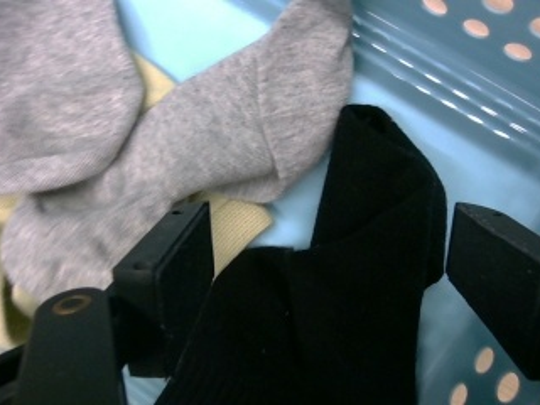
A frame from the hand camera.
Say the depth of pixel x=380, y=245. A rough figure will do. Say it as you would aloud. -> One hundred seventeen millimetres
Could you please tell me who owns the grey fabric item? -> Can't tell from the photo.
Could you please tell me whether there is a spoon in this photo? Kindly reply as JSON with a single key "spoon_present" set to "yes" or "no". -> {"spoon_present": "no"}
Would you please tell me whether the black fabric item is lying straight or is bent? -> The black fabric item is bent.
